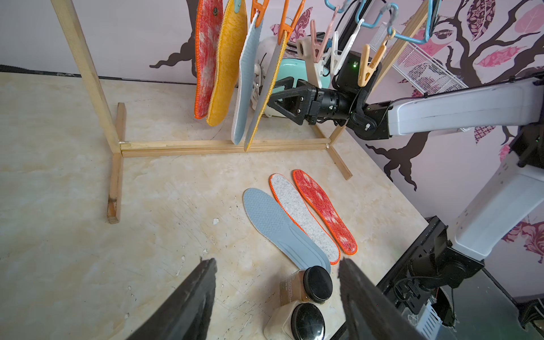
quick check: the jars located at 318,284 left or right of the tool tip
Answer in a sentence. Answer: With the gripper as reference, the jars located at 318,284 sits to the right.
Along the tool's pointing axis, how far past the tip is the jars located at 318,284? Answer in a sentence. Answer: The forward distance from the fingertips along the gripper's axis to the jars located at 318,284 is 0.108 m.
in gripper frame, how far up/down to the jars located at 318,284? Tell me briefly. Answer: Move the gripper 0.181 m down.
